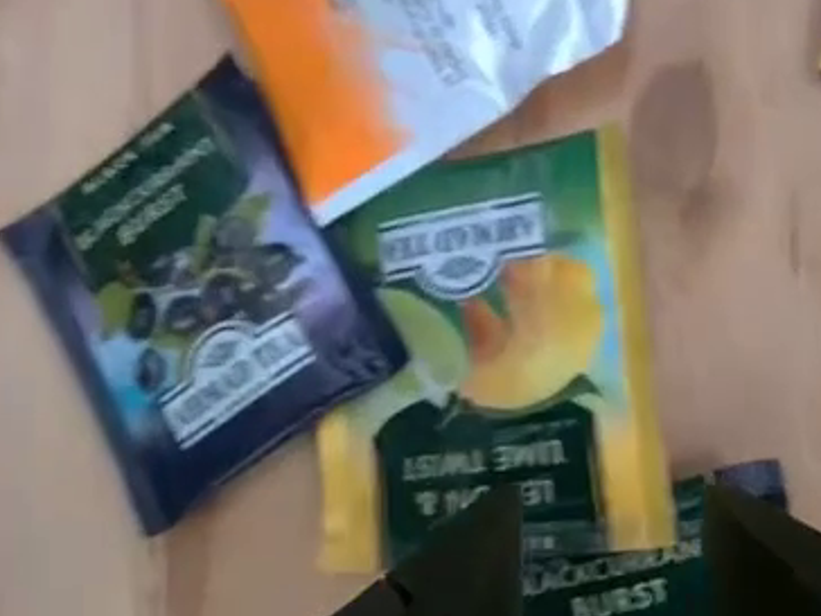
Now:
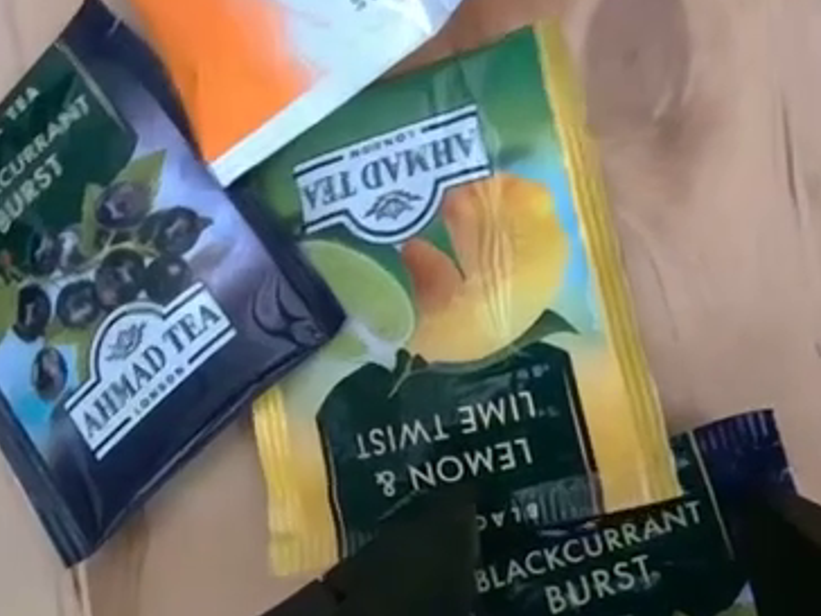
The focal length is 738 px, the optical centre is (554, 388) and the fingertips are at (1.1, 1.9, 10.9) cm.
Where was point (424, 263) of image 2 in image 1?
[480, 321]
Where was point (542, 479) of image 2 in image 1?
[559, 517]
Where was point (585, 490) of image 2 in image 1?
[593, 531]
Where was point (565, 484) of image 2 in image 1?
[577, 523]
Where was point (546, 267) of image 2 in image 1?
[584, 337]
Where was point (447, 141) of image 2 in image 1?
[512, 219]
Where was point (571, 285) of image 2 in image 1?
[603, 355]
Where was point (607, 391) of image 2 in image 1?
[623, 447]
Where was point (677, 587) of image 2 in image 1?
[688, 609]
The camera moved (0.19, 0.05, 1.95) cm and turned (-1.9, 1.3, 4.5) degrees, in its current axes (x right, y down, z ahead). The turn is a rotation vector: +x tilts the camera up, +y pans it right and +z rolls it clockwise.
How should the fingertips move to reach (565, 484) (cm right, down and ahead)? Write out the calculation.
Match in image 1: (577, 523)
Lens distortion: too large to triangulate
Depth ≈ 10.6 cm
Right of the camera = (x − centre x) × depth ÷ focal length = (565 − 554) × 10.6 ÷ 738 = 0.2 cm
Down from the camera = (y − centre y) × depth ÷ focal length = (484 − 388) × 10.6 ÷ 738 = 1.4 cm
From the fingertips = (right, down, depth) − fingertips = (0.2, 1.4, 10.6) − (1.1, 1.9, 10.9) = (-0.9, -0.5, -0.3) cm
Would closing now pinch that exact spot? yes
